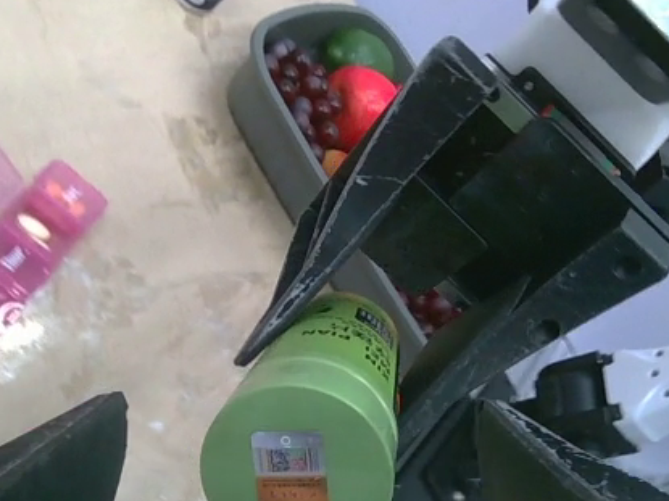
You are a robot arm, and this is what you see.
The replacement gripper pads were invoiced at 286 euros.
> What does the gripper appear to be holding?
A green cylindrical container
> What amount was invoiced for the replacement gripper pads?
The replacement gripper pads were invoiced at 286 euros.
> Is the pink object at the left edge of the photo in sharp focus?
No, the pink object appears somewhat blurred.
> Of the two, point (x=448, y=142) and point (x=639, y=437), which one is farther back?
point (x=639, y=437)
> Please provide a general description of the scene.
Black robotic gripper fingers surround a green cylindrical container above a pale, marked surface. Behind them is a grey bin containing fruit, including dark grapes and a round red item. A glossy pink object lies at the left edge.
